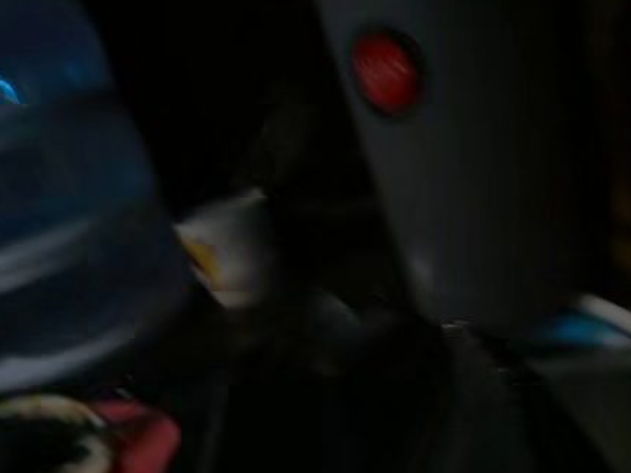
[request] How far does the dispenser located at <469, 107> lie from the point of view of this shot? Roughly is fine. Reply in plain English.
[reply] From the viewpoint of this photo, the dispenser located at <469, 107> is 11 inches away.
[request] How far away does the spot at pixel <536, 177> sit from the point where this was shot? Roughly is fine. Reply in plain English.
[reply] From the lens, the spot at pixel <536, 177> is about 12 inches away.
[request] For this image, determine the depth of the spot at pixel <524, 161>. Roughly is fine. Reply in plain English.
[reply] The photo places the spot at pixel <524, 161> at a depth of 12 inches.
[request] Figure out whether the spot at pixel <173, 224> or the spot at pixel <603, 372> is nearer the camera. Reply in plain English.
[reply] Between the spot at pixel <603, 372> and the spot at pixel <173, 224>, the one that comes first in depth is the spot at pixel <603, 372>.
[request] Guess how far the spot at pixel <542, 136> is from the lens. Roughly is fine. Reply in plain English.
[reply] In camera coordinates, the spot at pixel <542, 136> has a depth of 12 inches.
